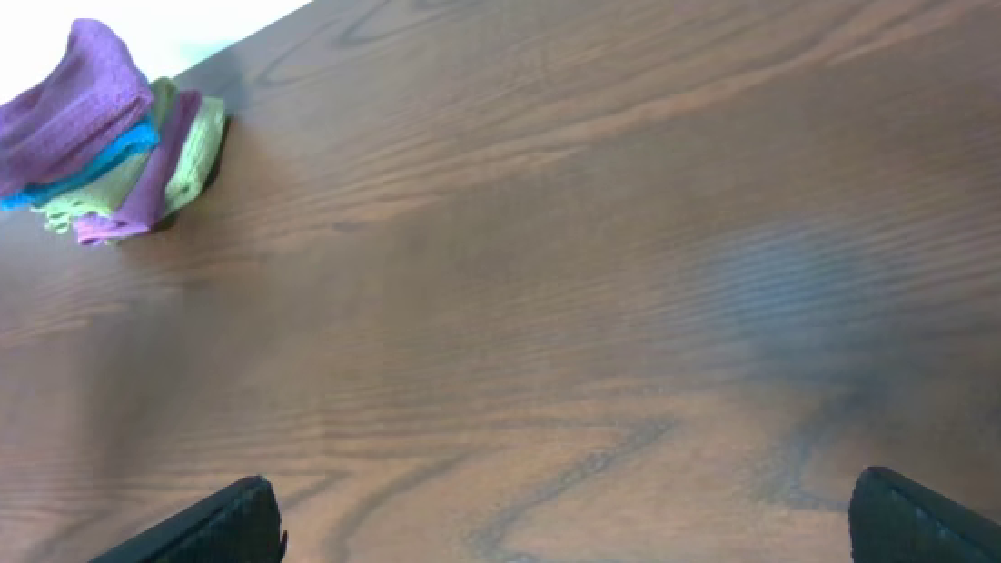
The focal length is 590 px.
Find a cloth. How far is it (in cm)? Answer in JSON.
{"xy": [55, 126], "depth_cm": 49.2}
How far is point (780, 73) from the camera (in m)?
0.33
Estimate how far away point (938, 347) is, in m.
0.24
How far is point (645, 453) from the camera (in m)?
0.27
